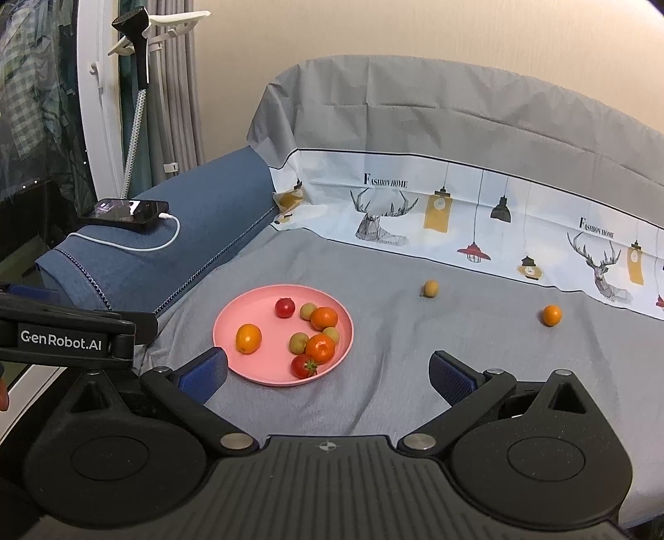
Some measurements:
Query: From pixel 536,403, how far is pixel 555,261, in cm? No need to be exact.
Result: Roughly 72 cm.
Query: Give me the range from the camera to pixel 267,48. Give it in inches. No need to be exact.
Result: Roughly 32 in.
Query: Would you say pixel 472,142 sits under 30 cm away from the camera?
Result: No.
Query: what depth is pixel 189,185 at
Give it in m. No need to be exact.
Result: Roughly 0.54 m.
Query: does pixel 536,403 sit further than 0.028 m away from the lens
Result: Yes.
